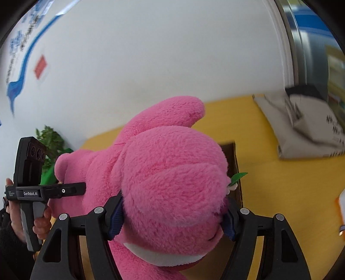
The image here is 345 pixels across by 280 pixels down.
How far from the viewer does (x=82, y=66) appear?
0.490m

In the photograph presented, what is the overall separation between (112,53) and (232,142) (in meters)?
0.621

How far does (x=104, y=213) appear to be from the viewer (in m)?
0.072

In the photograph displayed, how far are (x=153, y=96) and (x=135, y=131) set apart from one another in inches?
20.20

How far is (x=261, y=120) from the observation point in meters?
0.350

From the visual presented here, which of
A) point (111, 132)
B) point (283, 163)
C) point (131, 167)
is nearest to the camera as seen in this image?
point (131, 167)

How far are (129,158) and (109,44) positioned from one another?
2.073 feet

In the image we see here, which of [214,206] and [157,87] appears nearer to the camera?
[214,206]

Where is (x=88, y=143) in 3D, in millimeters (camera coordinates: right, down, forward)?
(-577, -37, 794)

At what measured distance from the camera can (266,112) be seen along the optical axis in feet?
1.059

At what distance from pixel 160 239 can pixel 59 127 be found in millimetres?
1227

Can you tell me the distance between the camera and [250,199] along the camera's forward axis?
0.210 metres

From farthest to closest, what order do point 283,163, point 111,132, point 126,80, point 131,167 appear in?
point 111,132
point 126,80
point 283,163
point 131,167

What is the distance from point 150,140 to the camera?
0.101 m

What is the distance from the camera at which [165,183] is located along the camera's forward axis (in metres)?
0.079

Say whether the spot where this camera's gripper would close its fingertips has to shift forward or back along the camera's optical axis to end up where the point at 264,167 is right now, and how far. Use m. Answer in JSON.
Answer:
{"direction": "forward", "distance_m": 0.114}

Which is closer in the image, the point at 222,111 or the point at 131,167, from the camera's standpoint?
the point at 131,167

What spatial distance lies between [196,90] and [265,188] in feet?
1.603

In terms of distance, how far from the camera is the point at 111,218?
0.070 m

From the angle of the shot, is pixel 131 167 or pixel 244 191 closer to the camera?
pixel 131 167

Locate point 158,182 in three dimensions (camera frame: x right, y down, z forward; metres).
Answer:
(-0.008, 0.021, 0.080)

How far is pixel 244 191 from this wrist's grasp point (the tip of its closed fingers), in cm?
18.2

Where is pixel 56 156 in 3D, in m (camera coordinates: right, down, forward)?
(-1.061, 0.072, 0.892)

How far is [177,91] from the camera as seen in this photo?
22.23 inches

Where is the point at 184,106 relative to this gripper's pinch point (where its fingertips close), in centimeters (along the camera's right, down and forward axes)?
(1.3, -8.1, 0.8)

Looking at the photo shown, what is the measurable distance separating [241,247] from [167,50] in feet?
1.966

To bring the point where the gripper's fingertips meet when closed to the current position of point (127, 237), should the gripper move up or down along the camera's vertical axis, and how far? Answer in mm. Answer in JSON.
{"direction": "down", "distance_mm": 39}
